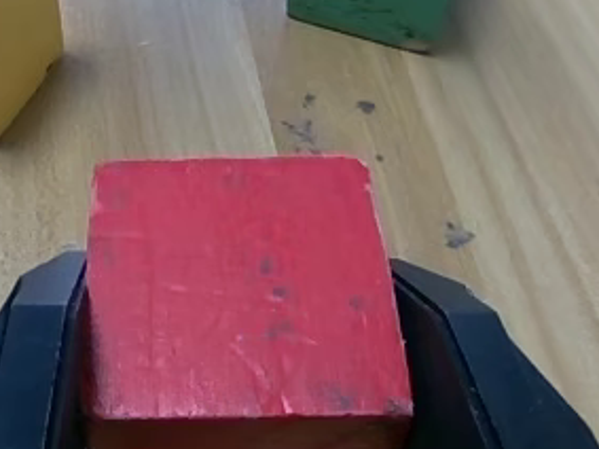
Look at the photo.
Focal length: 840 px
<question>I'm trying to tell which is farther from the camera, the surface at column 521, row 9 or the surface at column 379, row 327.</question>
<answer>surface at column 521, row 9</answer>
<question>What's the spatial distance between the surface at column 286, row 414 and the surface at column 379, row 327, in mm? Just the number.</question>
<answer>18</answer>
<question>Depth estimate for the surface at column 286, row 414, please. Measure in mm. Just the number.</question>
<answer>104</answer>
<question>How far off is the surface at column 257, row 308 from whoever took this picture, in mm? Just the number.</question>
<answer>111</answer>
<question>Taking depth into account, what's the distance between the surface at column 257, row 308 and the surface at column 39, row 214, in mm? Just the number.</question>
<answer>83</answer>
<question>In the actual world, the surface at column 43, row 176 is how far from the surface at column 153, row 272, in mm? Just the number.</question>
<answer>81</answer>
<question>Please report the distance between the lens and the surface at column 39, row 214. Measure in mm. Just the number.</question>
<answer>176</answer>
<question>Tell me the distance from the viewpoint to the surface at column 153, row 272. Measure in mm. Just the number.</question>
<answer>113</answer>
